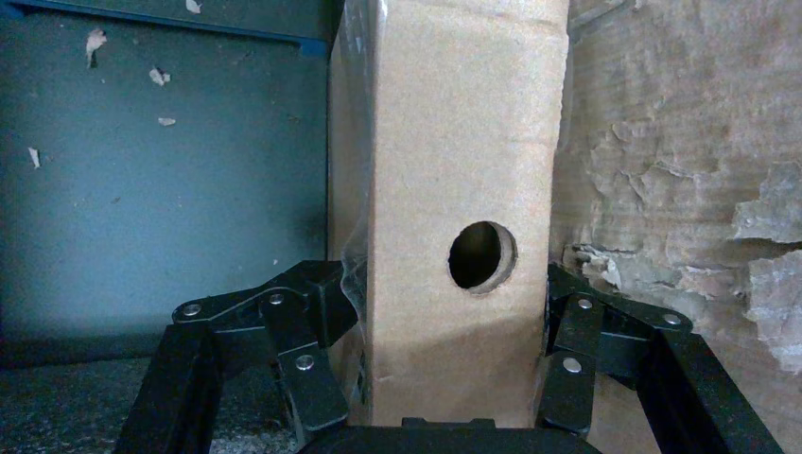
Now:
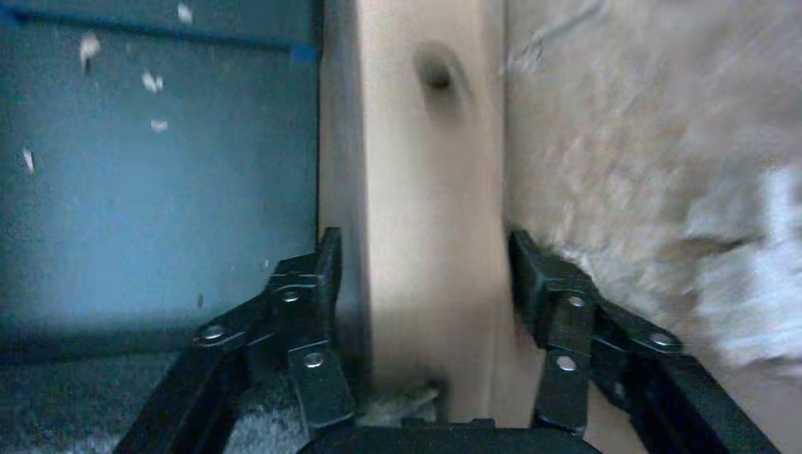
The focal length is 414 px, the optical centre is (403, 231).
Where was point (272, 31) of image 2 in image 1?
[282, 25]
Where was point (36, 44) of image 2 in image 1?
[41, 38]
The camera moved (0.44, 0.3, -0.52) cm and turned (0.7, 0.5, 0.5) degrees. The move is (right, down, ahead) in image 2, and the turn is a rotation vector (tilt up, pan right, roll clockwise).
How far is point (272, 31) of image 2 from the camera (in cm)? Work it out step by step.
In image 1: (282, 25)
Lens distortion: small
Corrected for the turn = (282, 25) rotated by (-0.7, -0.5, -0.5) degrees = (277, 32)
Parallax in x = 277 - 272 = 5 px, too small to triangulate
Depth by eye ≈ 22.0 cm
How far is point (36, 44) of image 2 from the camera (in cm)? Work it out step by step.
In image 1: (41, 38)
Lens distortion: small
Corrected for the turn = (41, 38) rotated by (-0.7, -0.5, -0.5) degrees = (35, 46)
Parallax in y = 46 - 44 = 2 px, too small to triangulate
Depth by eye ≈ 19.2 cm
